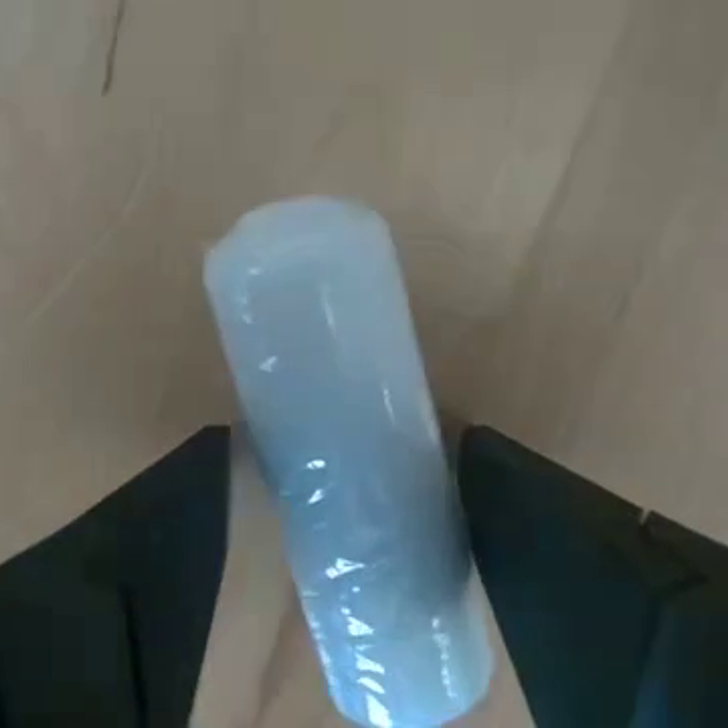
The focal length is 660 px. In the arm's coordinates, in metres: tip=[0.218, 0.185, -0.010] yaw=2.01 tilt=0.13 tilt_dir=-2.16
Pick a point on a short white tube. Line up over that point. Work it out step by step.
Short white tube: at (340, 528)
Where the gripper would land: (339, 471)
Offset right in the picture ~ 0.000 m
Offset up in the picture ~ -0.004 m
Picture right, in the arm's axes = (cos(yaw), sin(yaw)) = (cos(2.01), sin(2.01)) = (-0.425, 0.905)
Picture up, in the arm's axes = (-sin(yaw), cos(yaw)) = (-0.905, -0.425)
Move = offset right * picture right + offset up * picture up = 0.000 * (-0.425, 0.905) + (-0.004) * (-0.905, -0.425) = (0.004, 0.002) m
New position = tip + move = (0.218, 0.185) + (0.004, 0.002) = (0.222, 0.187) m
Length of the move = sqrt(0.004**2 + 0.002**2) = 0.004 m
Already lined up (within 0.02 m)? 0.004 < 0.02, so yes
